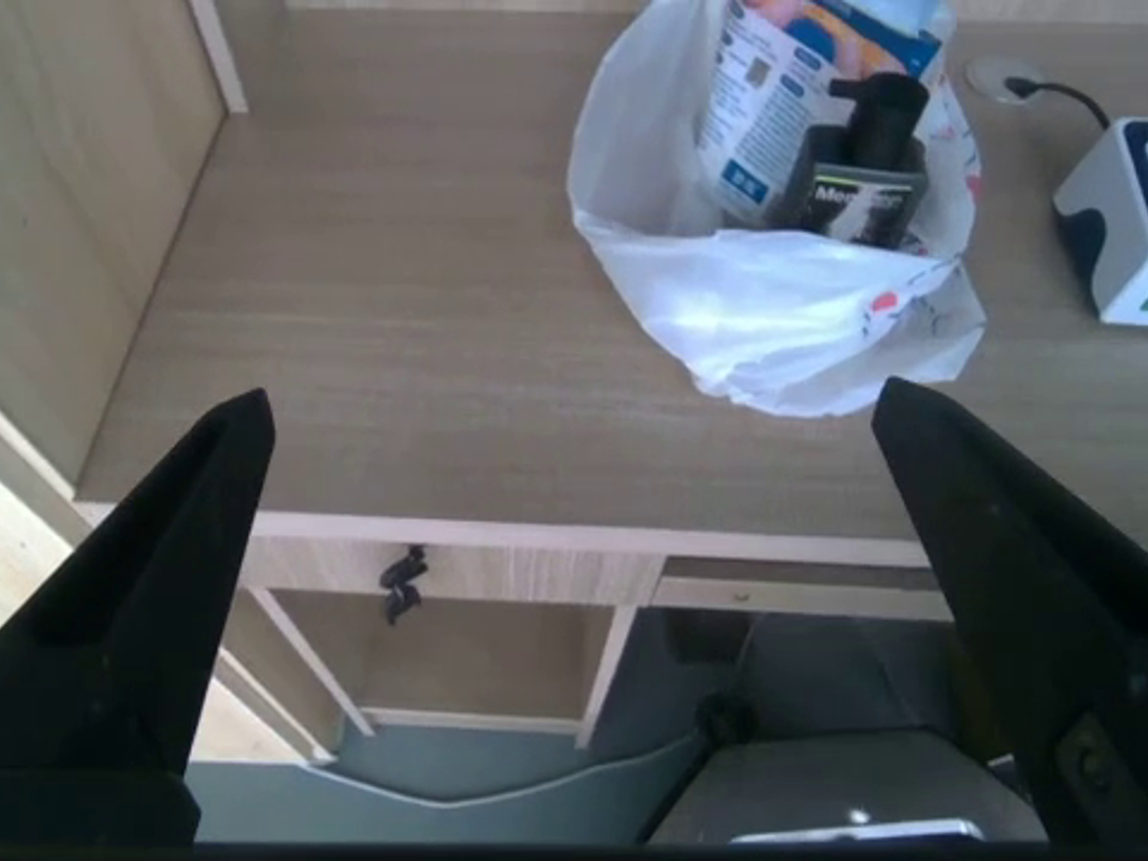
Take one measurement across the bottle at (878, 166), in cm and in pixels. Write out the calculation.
Real size: about 6.6 cm
Opposite edges: (805, 136), (926, 186)
Size in the image = sqrt((926 - 805)^2 + (186 - 136)^2) = 131 px
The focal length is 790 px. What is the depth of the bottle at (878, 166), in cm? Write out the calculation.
Depth = focal length * real size / size in the image = 790 * 6.6 / 131 = 39.8 cm
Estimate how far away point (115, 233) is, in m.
0.44
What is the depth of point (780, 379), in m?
0.41
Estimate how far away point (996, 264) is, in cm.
50.4
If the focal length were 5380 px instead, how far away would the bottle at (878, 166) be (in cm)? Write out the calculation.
Depth = focal length * real size / size in the image = 5380 * 6.6 / 131 = 271.1 cm
